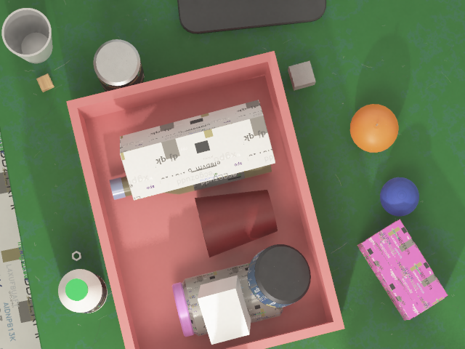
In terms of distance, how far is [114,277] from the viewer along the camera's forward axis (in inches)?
82.93

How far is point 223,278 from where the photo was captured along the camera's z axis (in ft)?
7.058

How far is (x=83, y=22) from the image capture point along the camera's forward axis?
89.13 inches

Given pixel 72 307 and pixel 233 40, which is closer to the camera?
pixel 72 307

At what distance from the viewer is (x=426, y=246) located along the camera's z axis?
223.6cm

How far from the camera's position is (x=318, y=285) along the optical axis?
7.268ft

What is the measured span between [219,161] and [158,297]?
0.248 metres

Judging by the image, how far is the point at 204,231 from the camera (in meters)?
2.144

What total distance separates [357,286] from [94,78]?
19.48 inches

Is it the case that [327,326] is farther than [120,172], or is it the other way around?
[120,172]

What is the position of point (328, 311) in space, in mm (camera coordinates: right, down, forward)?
(135, 194, 2158)

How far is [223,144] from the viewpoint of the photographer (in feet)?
6.873

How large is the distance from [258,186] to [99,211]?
257mm

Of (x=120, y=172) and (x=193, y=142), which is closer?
(x=193, y=142)

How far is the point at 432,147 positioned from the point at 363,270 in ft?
0.685

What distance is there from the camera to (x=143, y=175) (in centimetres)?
210.2

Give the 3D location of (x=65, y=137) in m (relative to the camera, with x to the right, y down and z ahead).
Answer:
(-0.247, -0.055, 2.246)

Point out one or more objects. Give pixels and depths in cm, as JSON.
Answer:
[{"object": "bottle", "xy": [82, 291], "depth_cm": 205.3}, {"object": "box", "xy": [196, 150], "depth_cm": 209.5}]
